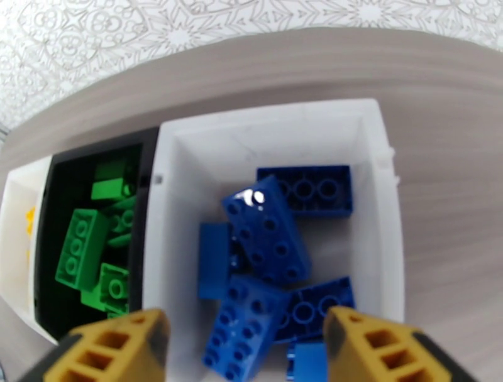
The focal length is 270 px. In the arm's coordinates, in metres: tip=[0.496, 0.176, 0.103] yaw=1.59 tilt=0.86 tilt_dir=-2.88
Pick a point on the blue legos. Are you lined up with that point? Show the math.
Blue legos: at (270, 232)
Spot straight below the gripper: (277, 312)
Gap right in the picture ≈ -0.004 m
Gap up in the picture ≈ 0.045 m
Picture right, in the arm's axes = (cos(yaw), sin(yaw)) = (cos(1.59), sin(1.59)) = (-0.019, 1.000)
Picture up, in the arm's axes = (-sin(yaw), cos(yaw)) = (-1.000, -0.019)
Move = gap right × picture right + gap up × picture up = -0.004 × (-0.019, 1.000) + 0.045 × (-1.000, -0.019) = (-0.045, -0.005) m
New position = tip + move = (0.496, 0.176) + (-0.045, -0.005) = (0.451, 0.171) m
Length of the move = √((-0.045)² + (-0.005)²) = 0.045 m
Lined up (within 0.02 m)? 0.045 ≥ 0.02, so no
